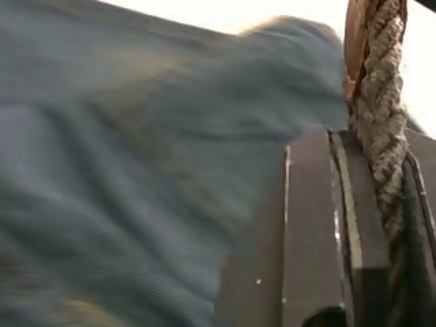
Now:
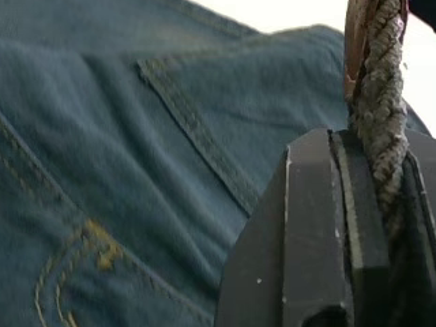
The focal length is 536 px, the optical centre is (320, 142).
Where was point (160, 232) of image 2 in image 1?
[149, 290]
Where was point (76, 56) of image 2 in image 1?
[33, 111]
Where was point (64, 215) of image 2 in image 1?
[48, 299]
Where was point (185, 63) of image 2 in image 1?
[146, 94]
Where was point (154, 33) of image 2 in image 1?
[111, 58]
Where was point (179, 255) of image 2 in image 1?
[173, 310]
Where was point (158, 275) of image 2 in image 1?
out of view
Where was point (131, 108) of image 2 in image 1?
[97, 159]
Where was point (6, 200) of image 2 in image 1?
out of view
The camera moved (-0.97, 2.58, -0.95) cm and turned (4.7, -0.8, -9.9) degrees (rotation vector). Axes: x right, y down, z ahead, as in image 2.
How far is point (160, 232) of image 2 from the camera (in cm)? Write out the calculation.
Same point in image 1: (149, 290)
Lens distortion: small
Without the rotation = (149, 290) rotated by (-4.7, 0.8, 9.9) degrees = (126, 305)
Parallax in y = 305 - 232 = 73 px
Pixels from centre = 305 - 142 = 163 px
Depth = (focal length * move down - pixels from centre * move ahead) / parallax = (536 * 2.58 - 163 * (-0.95)) / 73 = (1382.88 - (-154.85)) / 73 = 1537.73 / 73 = 21.1 cm
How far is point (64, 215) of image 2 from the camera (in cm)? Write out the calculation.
Same point in image 1: (48, 299)
Lens distortion: small
Without the rotation = (48, 299) rotated by (-4.7, 0.8, 9.9) degrees = (24, 296)
Parallax in y = 296 - 215 = 81 px
Pixels from centre = 296 - 142 = 154 px
Depth = (focal length * move down - pixels from centre * move ahead) / parallax = (536 * 2.58 - 154 * (-0.95)) / 81 = (1382.88 - (-146.3)) / 81 = 1529.18 / 81 = 18.9 cm
